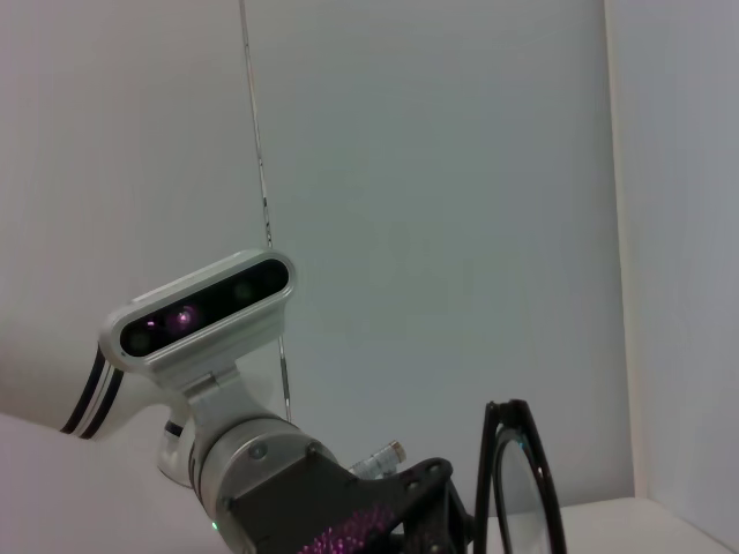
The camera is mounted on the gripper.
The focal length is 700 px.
Is the point at (589, 453) in front of the point at (46, 135), as seen from the camera? Answer yes or no.
No.

What's the camera's distance to the point at (357, 447)? No need to be exact.
737mm.

what depth is the point at (5, 179) at
No need to be exact.
644mm.

What's the z-distance of the point at (485, 283) from the camera? No need to be exact.
734mm.

Using depth, how far is the point at (485, 283) from the point at (211, 177)? No need to be exact.
297mm.

